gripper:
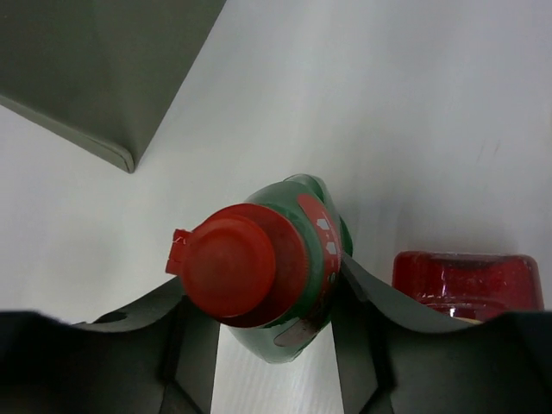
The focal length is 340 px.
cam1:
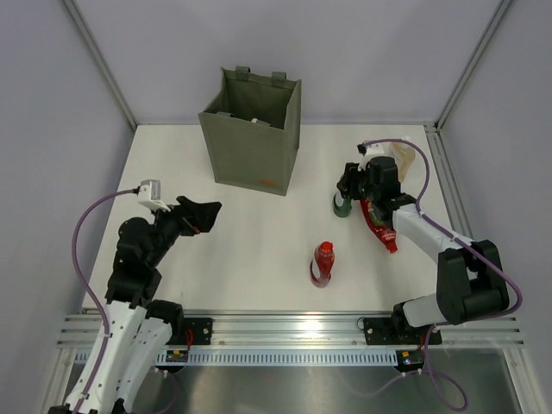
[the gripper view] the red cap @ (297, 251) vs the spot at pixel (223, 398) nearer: the red cap @ (297, 251)
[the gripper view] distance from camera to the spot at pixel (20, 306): 31.2 cm
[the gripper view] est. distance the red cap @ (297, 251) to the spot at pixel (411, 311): 3.0 cm
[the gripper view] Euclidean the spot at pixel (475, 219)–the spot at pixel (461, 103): 9.2 cm
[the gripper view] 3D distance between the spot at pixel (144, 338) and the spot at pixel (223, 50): 30.7 cm
